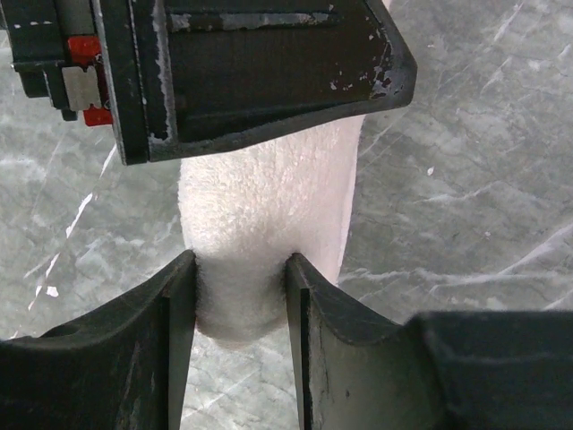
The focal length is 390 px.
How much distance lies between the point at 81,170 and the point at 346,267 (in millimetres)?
157

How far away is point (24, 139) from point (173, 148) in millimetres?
207

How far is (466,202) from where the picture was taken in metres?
0.170

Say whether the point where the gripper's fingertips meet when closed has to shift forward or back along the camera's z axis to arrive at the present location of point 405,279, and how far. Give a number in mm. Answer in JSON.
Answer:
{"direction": "forward", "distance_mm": 27}

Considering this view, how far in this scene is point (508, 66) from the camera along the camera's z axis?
166 mm

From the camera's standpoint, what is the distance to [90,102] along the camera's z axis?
0.081 m

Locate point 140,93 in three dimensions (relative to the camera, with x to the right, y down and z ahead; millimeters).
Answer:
(-26, -22, 68)

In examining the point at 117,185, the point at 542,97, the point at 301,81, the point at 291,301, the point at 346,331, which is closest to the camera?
the point at 346,331

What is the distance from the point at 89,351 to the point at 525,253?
16.8cm

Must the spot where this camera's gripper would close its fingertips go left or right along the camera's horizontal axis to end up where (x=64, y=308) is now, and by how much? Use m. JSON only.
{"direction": "left", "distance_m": 0.113}

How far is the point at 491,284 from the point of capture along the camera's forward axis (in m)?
0.167

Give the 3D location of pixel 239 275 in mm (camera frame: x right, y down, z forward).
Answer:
(-16, 21, 132)

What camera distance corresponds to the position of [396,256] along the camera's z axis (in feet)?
0.578

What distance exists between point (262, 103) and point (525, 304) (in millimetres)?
141

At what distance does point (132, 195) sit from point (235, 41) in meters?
0.146

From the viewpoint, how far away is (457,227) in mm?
171

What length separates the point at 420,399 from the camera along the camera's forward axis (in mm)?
35

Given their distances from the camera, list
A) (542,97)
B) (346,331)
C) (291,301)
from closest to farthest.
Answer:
(346,331), (291,301), (542,97)

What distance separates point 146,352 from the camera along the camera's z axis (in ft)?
0.250

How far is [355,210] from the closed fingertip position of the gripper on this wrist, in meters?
0.061

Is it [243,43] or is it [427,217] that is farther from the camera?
[427,217]

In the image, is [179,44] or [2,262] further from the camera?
[2,262]

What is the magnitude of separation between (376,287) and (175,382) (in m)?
0.104

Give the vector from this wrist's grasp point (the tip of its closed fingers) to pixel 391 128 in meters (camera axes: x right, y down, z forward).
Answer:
(0.064, -0.057, 0.028)

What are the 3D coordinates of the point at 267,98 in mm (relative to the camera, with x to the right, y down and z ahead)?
(-5, -28, 93)

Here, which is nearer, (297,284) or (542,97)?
(297,284)

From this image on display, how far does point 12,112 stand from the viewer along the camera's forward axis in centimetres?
22.7
